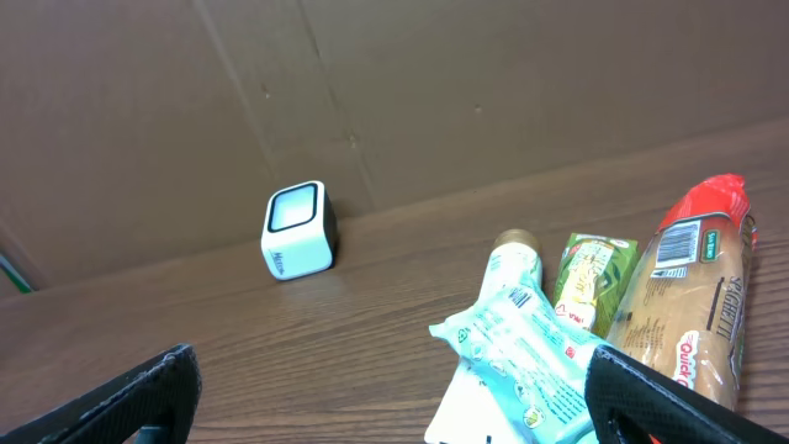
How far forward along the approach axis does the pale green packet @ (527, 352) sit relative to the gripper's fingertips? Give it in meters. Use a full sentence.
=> The gripper's remaining advance to be level with the pale green packet @ (527, 352) is 0.11 m.
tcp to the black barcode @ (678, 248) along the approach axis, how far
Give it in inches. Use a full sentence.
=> In the pointing direction, the distance still to close between the jaws and the black barcode @ (678, 248) is 7 in.
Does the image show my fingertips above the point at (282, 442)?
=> Yes.
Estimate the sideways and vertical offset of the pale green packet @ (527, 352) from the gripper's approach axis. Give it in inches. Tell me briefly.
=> The gripper should go 3 in right and 4 in down.
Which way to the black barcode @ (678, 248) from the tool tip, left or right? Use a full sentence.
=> To bring the tool in line with the black barcode @ (678, 248), nudge it right.
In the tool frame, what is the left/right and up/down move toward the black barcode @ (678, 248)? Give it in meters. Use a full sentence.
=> It's 0.21 m right and 0.07 m down in the gripper's frame.
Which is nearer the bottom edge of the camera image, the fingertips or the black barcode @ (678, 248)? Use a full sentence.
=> The fingertips are closer to the bottom edge than the black barcode @ (678, 248).
